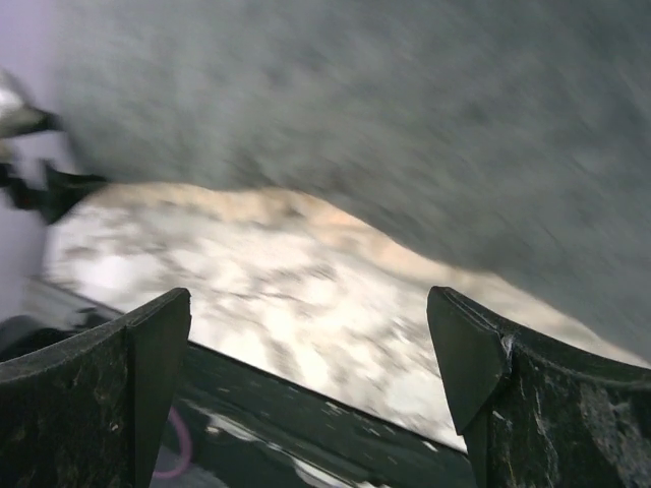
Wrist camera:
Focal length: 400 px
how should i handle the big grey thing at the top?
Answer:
it looks like soft fabric, so pinch it gently near an edge and lift slowly so it doesn't snag.
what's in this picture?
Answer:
a blurry close-up with two dark gripper fingers at the bottom, a big grey soft-looking surface above, a mottled white and beige area in the middle and a dark edge below it.
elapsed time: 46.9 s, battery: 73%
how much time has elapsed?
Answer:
46.9 seconds have elapsed.
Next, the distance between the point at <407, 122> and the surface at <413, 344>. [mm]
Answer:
201 mm.
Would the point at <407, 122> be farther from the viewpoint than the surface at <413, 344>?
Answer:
No.
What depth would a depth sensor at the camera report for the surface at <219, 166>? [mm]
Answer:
300 mm.
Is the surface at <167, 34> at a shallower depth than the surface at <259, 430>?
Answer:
Yes.
